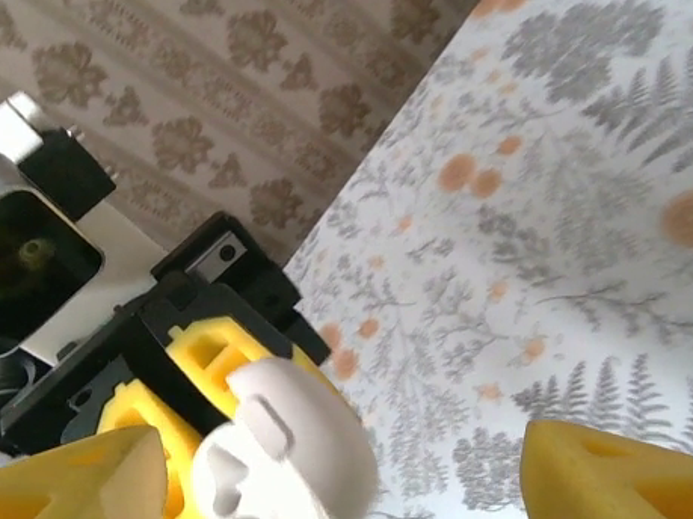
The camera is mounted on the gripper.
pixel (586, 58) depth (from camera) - 48.7 cm
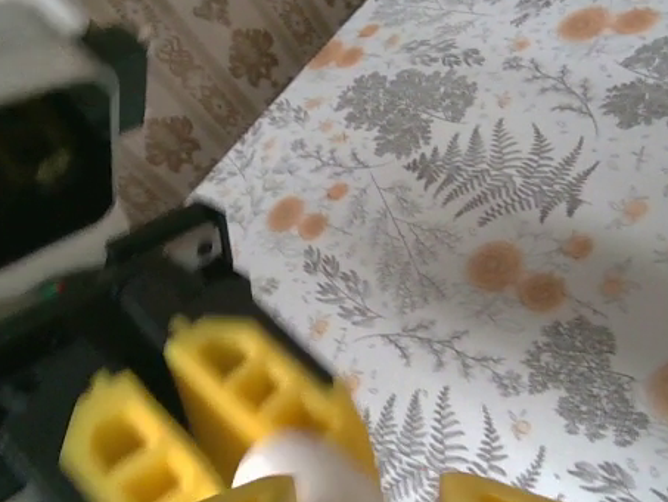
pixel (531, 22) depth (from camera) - 51.8 cm
